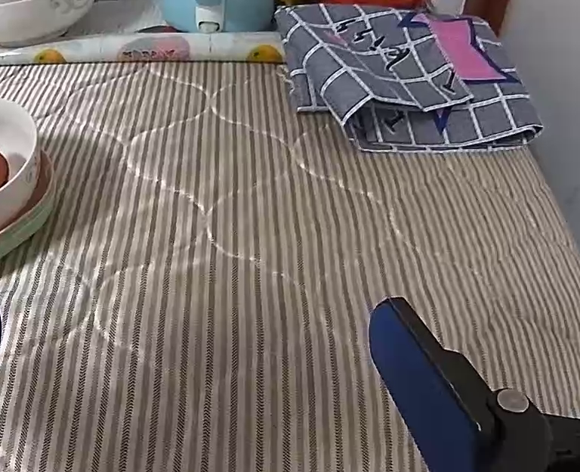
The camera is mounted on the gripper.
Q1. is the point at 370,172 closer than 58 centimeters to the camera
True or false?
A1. true

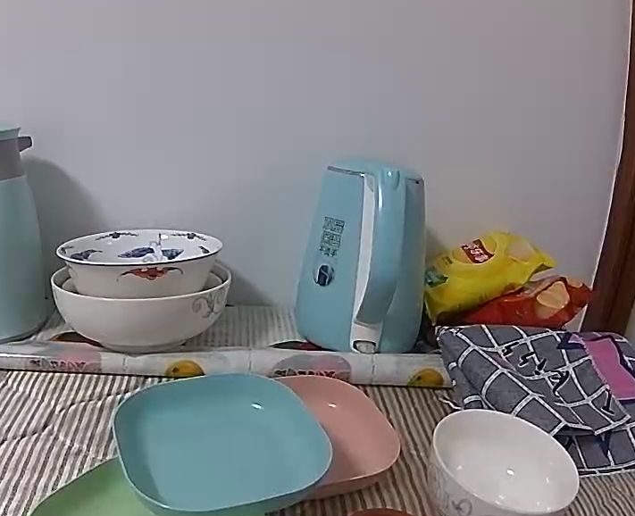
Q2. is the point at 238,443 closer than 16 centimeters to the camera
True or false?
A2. false

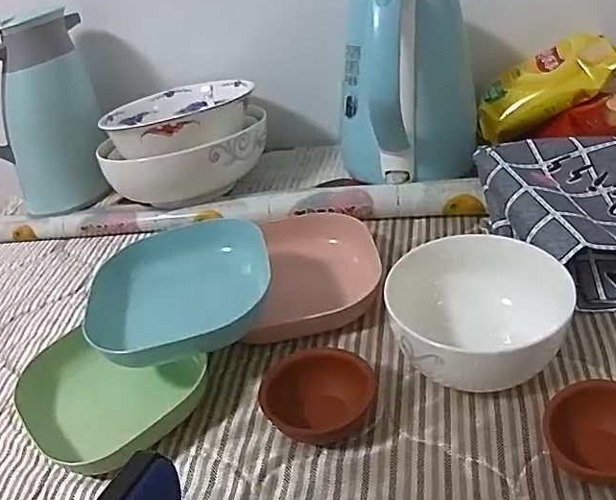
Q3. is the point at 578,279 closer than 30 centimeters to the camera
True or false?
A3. false

